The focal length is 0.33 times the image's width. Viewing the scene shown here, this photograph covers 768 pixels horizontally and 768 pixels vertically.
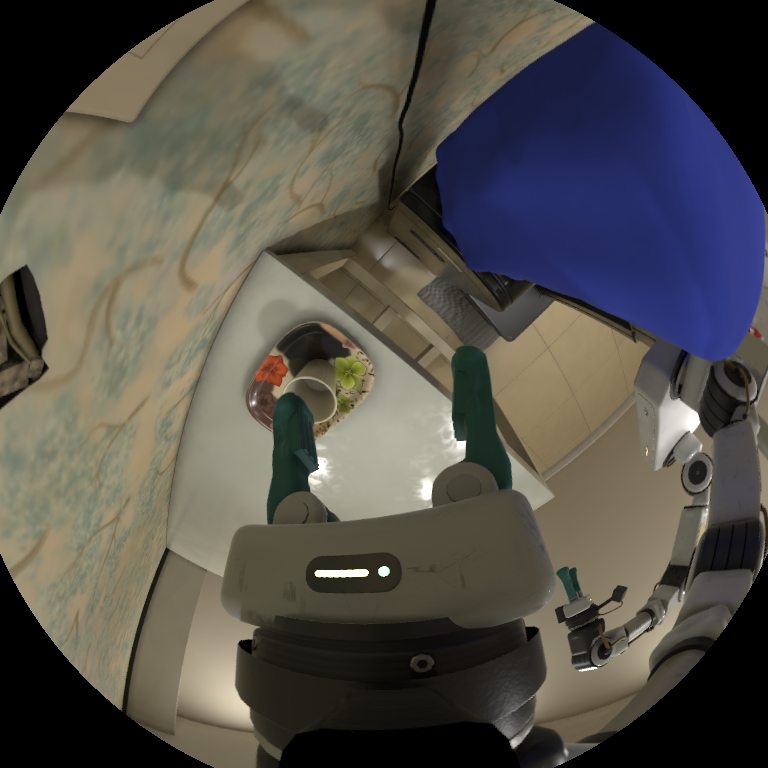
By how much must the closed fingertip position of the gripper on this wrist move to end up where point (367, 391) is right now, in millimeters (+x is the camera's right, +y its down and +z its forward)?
(-22, 10, 262)

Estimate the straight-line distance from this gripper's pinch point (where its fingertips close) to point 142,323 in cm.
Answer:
20.1

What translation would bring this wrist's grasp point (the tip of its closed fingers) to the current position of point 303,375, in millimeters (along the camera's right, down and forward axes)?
(-98, -12, 186)

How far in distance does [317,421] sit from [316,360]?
0.296 ft

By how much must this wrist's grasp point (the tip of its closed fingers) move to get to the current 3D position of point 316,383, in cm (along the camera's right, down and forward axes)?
(-10.1, -0.2, 26.0)

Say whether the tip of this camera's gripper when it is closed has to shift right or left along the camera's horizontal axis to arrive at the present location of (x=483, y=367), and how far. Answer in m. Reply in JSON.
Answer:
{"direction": "right", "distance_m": 0.044}

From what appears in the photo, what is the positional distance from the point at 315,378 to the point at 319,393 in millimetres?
88

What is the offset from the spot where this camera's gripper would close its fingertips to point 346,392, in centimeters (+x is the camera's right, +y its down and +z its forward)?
(-5.6, 1.2, 27.7)

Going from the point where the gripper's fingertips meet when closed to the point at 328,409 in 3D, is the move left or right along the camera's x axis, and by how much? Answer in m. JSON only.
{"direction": "left", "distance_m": 0.074}

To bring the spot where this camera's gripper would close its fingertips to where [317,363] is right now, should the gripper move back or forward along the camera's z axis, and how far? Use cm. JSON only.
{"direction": "forward", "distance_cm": 22.7}

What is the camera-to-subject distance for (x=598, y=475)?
1.695 meters

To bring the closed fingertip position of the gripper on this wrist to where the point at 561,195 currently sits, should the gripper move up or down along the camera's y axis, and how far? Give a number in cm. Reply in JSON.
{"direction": "up", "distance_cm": 12.6}

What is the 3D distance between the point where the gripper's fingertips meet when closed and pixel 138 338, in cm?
21.0

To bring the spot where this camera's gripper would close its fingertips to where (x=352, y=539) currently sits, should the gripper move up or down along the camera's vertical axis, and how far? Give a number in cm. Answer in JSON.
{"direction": "down", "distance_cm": 2.9}

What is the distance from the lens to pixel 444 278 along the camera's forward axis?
971 mm

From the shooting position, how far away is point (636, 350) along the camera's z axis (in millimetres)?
1504

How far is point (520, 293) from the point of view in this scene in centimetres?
48.0

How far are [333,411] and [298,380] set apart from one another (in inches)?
3.13

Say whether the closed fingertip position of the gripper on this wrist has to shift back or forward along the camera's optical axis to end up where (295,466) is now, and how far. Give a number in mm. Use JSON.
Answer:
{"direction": "back", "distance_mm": 35}

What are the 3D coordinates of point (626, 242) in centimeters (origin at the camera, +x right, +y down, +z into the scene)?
(14.1, -8.2, 8.1)
